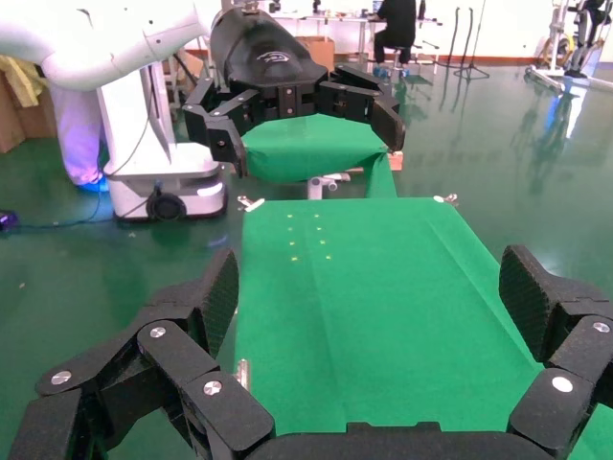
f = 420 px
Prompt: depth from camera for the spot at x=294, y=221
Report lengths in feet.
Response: 3.4

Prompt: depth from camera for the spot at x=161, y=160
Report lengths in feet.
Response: 5.8

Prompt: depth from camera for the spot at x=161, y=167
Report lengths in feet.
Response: 5.8

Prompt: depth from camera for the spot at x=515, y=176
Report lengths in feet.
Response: 7.0

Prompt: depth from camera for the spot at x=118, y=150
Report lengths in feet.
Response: 5.6

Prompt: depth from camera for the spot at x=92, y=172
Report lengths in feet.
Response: 6.4

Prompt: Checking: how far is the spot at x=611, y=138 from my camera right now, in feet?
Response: 8.3

